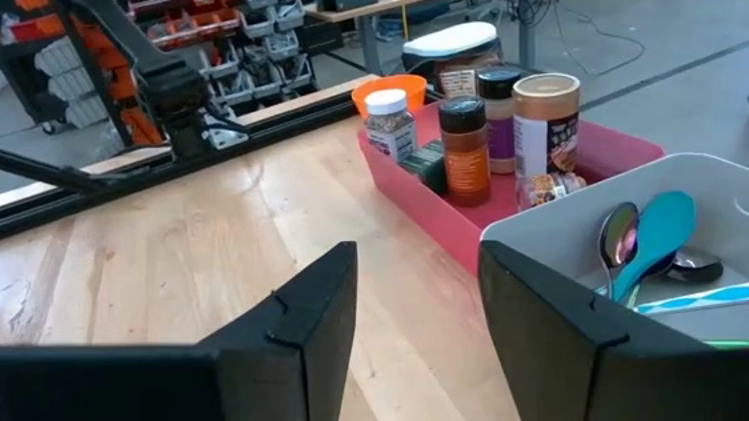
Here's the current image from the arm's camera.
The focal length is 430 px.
Question: Measured only along the gripper's pointing direction, how far away from the fingertips is the teal spoon at pixel (668,219) in metres? Just the number.
Answer: 0.187

Question: The gripper needs to line up with the teal spoon at pixel (668,219); what side-to-side move does that take in metres? Just the number. Positive means right.
Answer: 0.203

